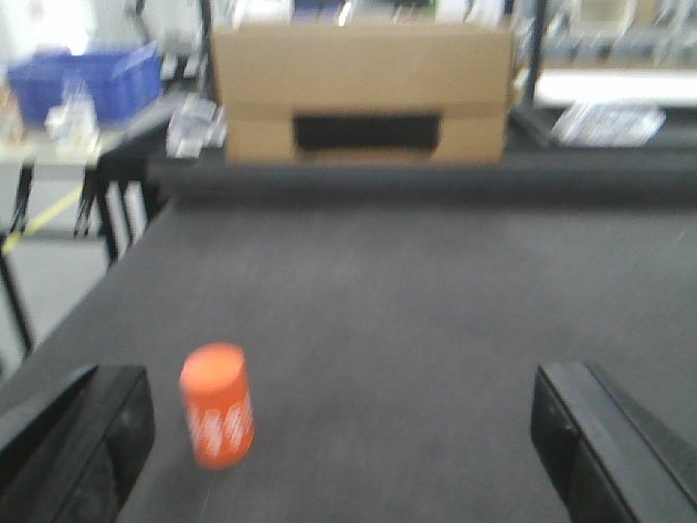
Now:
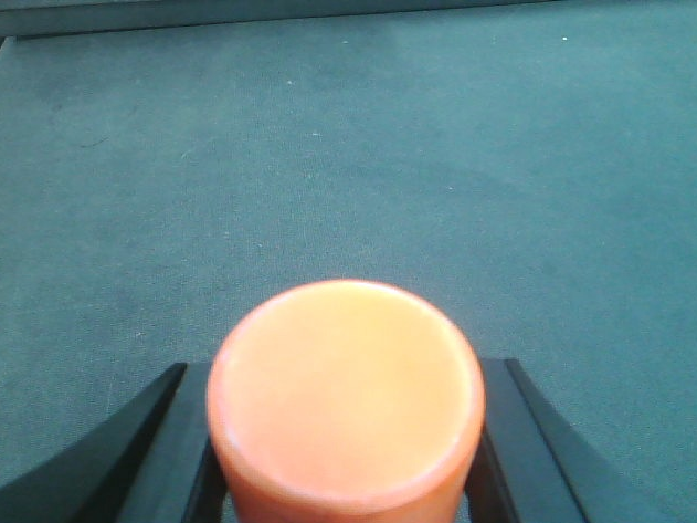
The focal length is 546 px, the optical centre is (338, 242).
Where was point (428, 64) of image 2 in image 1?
[538, 247]
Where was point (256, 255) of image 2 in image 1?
[360, 386]
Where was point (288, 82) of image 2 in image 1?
[404, 249]
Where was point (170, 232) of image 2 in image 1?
[281, 356]
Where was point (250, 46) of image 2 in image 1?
[371, 221]
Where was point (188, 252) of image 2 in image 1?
[295, 374]
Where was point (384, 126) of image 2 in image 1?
[495, 291]
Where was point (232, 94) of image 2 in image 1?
[352, 254]
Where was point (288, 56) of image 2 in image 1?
[405, 231]
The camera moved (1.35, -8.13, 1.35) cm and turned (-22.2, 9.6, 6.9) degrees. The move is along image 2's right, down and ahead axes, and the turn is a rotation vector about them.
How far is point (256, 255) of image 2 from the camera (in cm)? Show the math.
In image 1: (360, 386)
Lens distortion: small
Corrected for the turn = (360, 386) rotated by (22.2, -9.6, -6.9) degrees = (272, 173)
Shift in y = 173 - 255 = -82 px
Pixels from centre = 173 - 242 = -69 px
Depth = (focal length × move down - pixels from centre × move ahead) / shift = (546 × (-8.13) - (-69) × 1.35) / (-82) = (-4438.98 - (-93.15)) / (-82) = -4345.83 / (-82) = 53.0 cm
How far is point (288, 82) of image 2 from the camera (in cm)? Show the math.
In image 1: (404, 249)
Lens distortion: small
Corrected for the turn = (404, 249) rotated by (22.2, -9.6, -6.9) degrees = (300, 25)
Shift in y = 25 - 82 = -57 px
Pixels from centre = 25 - 242 = -217 px
Depth = (focal length × move down - pixels from centre × move ahead) / shift = (546 × (-8.13) - (-217) × 1.35) / (-57) = (-4438.98 - (-292.95)) / (-57) = -4146.03 / (-57) = 72.7 cm
